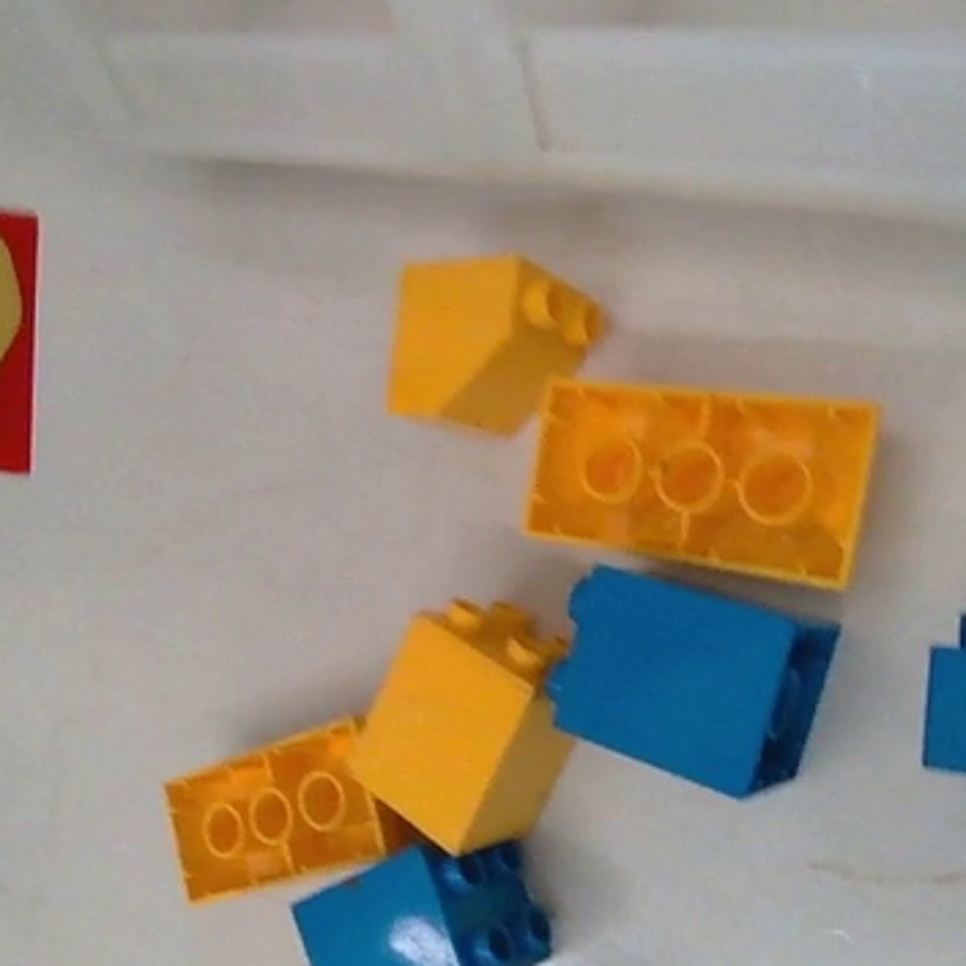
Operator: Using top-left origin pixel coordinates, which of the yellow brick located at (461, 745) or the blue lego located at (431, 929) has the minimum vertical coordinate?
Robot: The yellow brick
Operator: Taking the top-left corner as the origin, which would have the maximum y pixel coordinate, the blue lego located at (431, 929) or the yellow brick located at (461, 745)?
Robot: The blue lego
